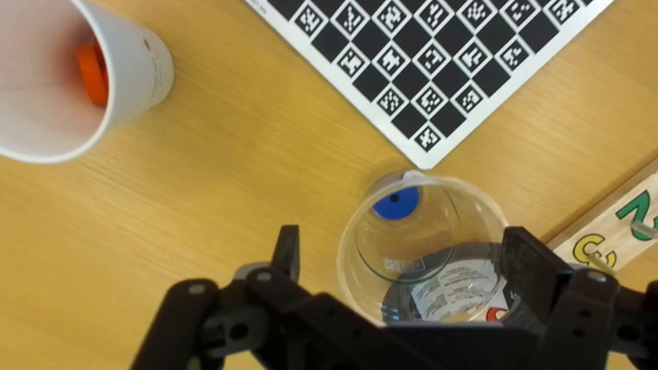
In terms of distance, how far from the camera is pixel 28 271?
12.97 inches

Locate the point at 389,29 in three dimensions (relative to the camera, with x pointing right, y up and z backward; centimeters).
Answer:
(4.0, 10.9, -25.9)

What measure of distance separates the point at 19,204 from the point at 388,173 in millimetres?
302

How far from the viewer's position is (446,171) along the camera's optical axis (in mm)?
301

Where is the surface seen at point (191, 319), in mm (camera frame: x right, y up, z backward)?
(-35, -33, -94)

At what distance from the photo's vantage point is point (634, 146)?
0.964 feet

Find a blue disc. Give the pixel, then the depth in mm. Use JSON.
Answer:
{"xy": [399, 208], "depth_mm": 305}

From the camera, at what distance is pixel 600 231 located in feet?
1.00

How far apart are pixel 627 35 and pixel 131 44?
1.075 feet

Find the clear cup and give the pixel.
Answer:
(437,221)

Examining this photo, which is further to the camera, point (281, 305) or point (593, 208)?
point (593, 208)

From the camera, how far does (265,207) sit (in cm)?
31.1

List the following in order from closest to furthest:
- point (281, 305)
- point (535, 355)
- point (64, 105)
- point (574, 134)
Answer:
point (535, 355) < point (281, 305) < point (64, 105) < point (574, 134)

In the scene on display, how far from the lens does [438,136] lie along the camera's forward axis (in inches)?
11.18

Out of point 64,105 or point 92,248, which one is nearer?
point 64,105

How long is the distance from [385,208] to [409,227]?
2.7 cm

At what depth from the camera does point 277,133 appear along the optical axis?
0.29 meters

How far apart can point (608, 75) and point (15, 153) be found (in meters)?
0.38

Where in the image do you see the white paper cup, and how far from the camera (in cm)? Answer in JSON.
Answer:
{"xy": [134, 72], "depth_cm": 20.0}

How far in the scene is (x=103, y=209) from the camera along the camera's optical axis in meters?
0.31
